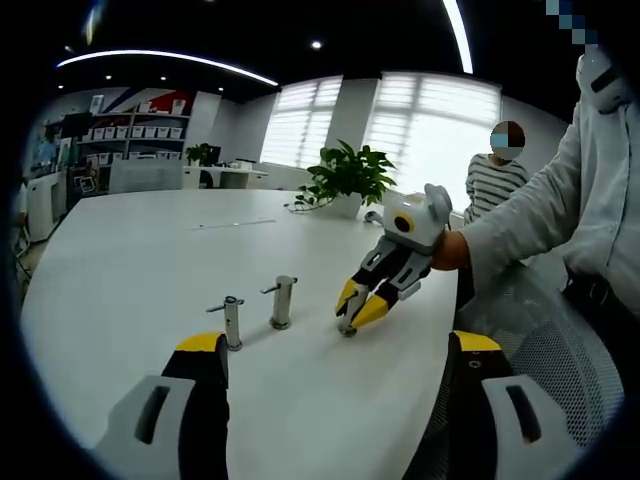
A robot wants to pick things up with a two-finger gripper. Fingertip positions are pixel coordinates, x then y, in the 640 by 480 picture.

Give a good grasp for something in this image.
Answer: [[245, 304], [311, 297]]

